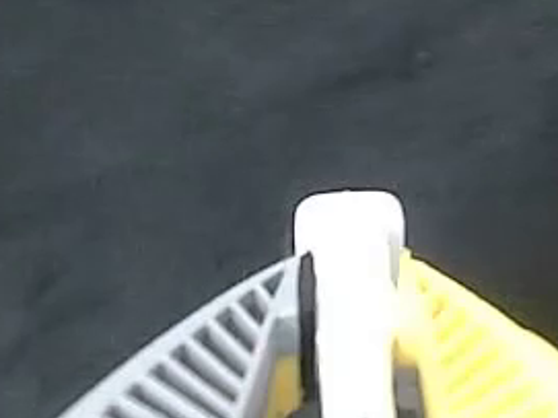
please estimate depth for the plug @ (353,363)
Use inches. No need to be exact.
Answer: The camera is 5 in from the plug @ (353,363).
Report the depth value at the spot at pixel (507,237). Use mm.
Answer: Somewhere near 204 mm.
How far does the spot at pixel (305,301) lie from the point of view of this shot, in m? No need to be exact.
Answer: 0.13 m, roughly.
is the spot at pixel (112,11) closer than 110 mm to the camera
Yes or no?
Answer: No
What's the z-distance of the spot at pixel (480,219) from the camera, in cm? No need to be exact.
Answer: It's roughly 21 cm from the lens.
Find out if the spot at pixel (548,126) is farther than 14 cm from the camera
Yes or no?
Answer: Yes
